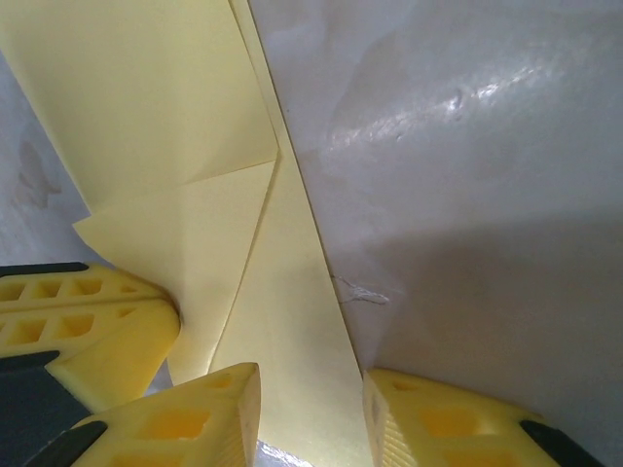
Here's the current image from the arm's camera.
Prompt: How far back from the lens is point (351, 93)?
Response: 2.5 inches

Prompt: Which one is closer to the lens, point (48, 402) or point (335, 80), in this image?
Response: point (335, 80)

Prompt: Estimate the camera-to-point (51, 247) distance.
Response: 7.8 inches

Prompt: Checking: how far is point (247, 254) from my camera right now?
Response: 3.9 inches

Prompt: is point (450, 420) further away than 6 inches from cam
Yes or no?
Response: no

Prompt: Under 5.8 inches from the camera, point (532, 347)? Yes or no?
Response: yes

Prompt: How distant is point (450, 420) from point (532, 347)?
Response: 0.8 inches

